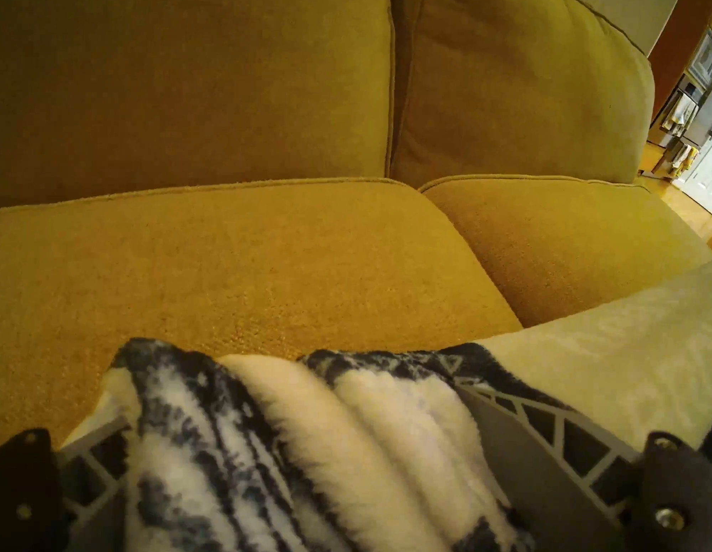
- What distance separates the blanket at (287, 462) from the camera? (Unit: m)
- About 0.071 m
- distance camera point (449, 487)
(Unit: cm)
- About 7.4 cm
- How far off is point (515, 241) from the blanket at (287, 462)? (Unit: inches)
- About 11.8 in
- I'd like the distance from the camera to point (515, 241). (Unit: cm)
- About 31.3 cm
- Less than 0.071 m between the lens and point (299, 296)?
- Nope
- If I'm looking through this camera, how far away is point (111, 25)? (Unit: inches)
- About 7.3 in
